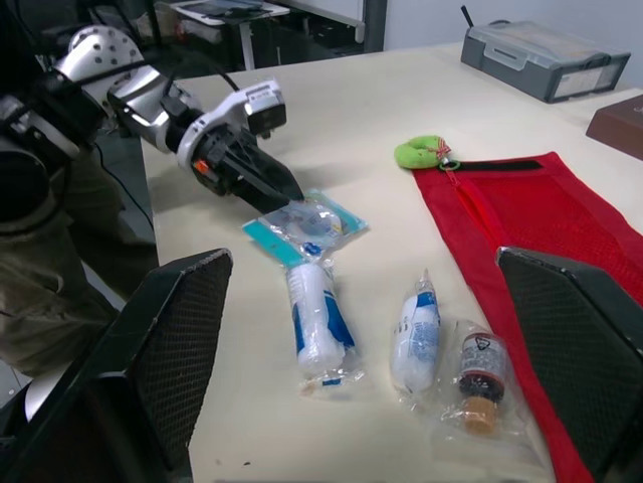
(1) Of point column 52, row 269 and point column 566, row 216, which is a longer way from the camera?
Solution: Of point column 52, row 269 and point column 566, row 216, the one with the larger depth is point column 52, row 269.
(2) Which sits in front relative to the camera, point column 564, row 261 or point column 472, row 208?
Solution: When point column 564, row 261 and point column 472, row 208 are compared by distance to the camera, the closer is point column 564, row 261.
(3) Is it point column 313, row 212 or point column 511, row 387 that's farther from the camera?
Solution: Of the two, point column 313, row 212 and point column 511, row 387, the farther is point column 313, row 212.
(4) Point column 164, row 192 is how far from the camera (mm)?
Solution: The camera sees point column 164, row 192 at a depth of 438 millimetres.
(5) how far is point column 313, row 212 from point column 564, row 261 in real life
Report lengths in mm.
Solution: The direct distance between point column 564, row 261 and point column 313, row 212 works out to 317 millimetres.
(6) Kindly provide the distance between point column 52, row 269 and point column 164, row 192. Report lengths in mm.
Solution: The 3D distance between point column 52, row 269 and point column 164, row 192 comes to 316 millimetres.
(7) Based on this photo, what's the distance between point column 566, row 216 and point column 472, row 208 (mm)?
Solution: Going straight from point column 566, row 216 to point column 472, row 208 covers 90 millimetres.
